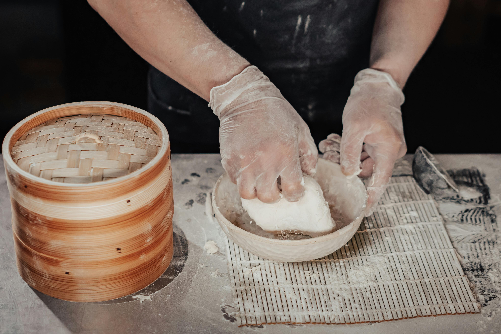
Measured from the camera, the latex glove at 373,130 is 64.2 cm away.
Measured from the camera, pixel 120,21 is 64.4 cm away.
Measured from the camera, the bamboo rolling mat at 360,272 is 58.1 cm away.
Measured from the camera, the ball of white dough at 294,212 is 58.6 cm away.
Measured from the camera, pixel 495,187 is 70.7 cm away.
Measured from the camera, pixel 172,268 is 58.5 cm away.
